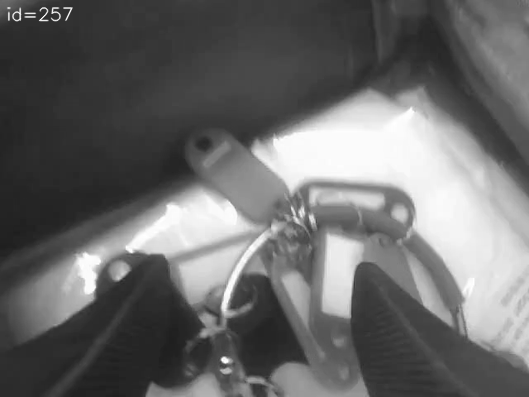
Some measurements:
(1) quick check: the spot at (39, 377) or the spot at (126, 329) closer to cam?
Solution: the spot at (39, 377)
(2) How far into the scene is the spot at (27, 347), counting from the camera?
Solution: 6.9 centimeters
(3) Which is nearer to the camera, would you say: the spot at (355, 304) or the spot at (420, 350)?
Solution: the spot at (420, 350)
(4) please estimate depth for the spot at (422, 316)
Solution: 8.8 centimeters
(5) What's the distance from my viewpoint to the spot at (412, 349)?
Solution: 8.0 centimeters
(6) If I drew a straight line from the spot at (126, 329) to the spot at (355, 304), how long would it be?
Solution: 6.3 centimeters
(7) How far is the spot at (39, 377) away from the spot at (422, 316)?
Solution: 7.2 centimeters
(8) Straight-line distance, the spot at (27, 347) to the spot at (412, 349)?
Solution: 7.0 centimeters
